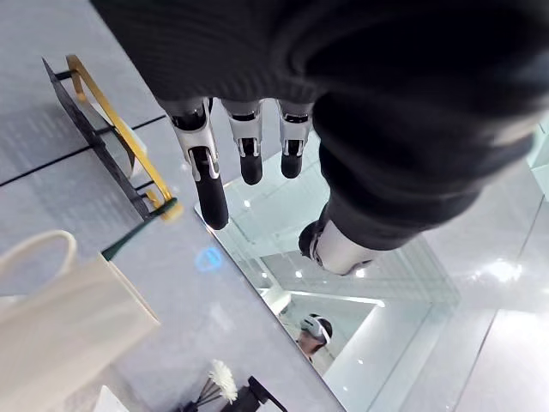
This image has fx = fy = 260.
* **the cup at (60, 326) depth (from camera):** 15 cm
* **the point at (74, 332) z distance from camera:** 16 cm
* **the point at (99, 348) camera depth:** 16 cm
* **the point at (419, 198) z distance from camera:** 7 cm
